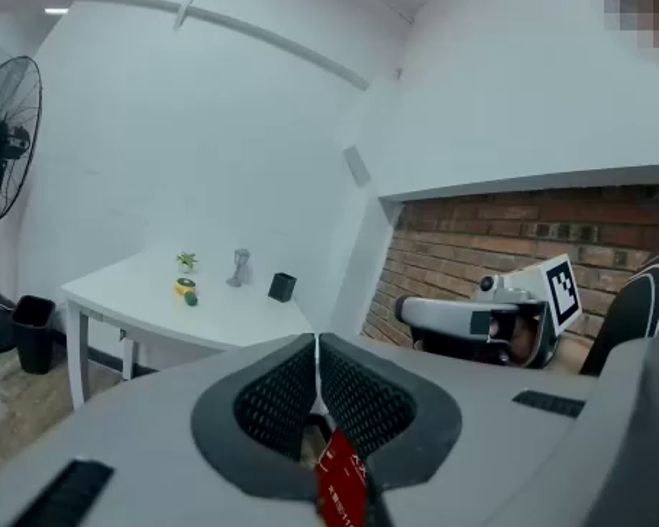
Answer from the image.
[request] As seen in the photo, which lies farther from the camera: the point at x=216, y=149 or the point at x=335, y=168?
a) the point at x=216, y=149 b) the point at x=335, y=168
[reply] b
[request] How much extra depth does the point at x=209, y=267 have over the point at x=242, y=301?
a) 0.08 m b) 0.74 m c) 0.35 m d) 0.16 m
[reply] d
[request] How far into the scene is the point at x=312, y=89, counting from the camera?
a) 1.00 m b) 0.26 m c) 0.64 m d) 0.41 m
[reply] a
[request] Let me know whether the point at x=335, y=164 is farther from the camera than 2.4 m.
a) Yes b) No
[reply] b
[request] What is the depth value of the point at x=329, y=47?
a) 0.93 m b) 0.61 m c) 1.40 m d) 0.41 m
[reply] a
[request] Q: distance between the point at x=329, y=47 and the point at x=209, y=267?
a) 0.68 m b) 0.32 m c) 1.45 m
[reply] c
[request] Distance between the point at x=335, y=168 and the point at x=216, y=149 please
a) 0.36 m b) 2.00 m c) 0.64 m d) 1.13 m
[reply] c
